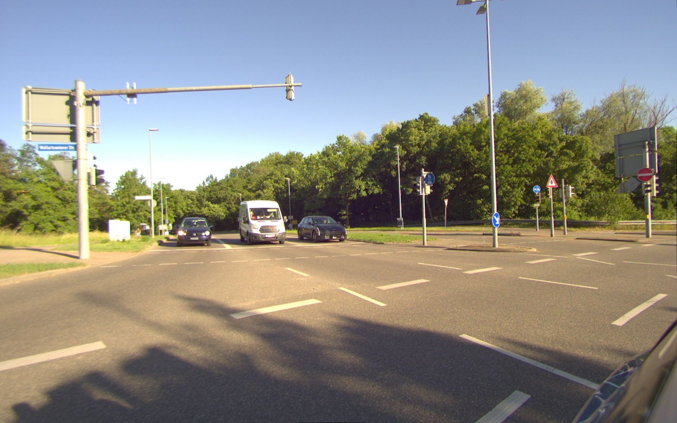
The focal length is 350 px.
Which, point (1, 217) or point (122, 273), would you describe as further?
point (1, 217)

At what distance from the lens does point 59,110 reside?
11.5 metres

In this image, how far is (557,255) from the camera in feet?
38.0

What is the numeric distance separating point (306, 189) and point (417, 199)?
74.4 ft

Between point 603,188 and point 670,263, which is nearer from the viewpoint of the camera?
point 670,263

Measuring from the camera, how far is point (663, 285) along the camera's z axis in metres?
7.14

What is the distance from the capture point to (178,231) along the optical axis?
17406 mm

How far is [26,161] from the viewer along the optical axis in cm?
7622

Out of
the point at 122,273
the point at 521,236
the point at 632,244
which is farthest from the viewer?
the point at 521,236

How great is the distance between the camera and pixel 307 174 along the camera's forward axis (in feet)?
173

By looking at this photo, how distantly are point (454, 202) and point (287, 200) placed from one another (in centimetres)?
4362

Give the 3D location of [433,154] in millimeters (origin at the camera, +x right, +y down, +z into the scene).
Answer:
(13201, -6816, 46628)

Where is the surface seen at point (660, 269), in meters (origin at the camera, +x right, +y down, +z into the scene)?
(8.29, 1.53, 8.89)

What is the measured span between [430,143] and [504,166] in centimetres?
784

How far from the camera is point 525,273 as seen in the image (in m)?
8.40

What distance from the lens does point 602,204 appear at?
37.5 meters

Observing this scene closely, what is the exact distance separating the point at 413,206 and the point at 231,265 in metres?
37.2

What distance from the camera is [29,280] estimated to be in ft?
24.0

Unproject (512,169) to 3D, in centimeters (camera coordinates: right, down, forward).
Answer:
(1782, -368, 3491)

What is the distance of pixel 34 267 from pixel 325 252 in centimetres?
842

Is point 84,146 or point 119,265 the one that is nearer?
point 119,265

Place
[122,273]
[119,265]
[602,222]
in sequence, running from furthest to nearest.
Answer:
[602,222] > [119,265] > [122,273]

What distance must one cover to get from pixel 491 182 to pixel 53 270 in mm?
36996
